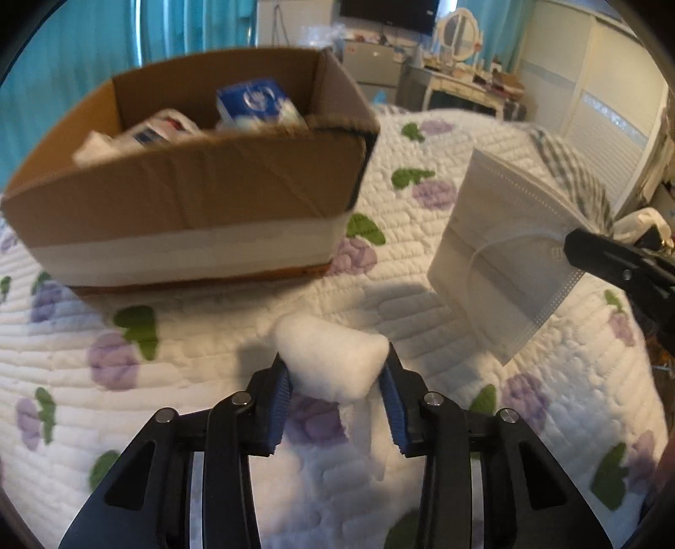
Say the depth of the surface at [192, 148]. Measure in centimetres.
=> 7.1
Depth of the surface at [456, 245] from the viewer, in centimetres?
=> 14.5
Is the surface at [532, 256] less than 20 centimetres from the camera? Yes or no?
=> Yes
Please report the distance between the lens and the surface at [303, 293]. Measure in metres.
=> 0.168
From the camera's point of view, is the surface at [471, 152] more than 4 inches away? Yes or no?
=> Yes
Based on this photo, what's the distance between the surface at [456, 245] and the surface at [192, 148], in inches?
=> 5.7
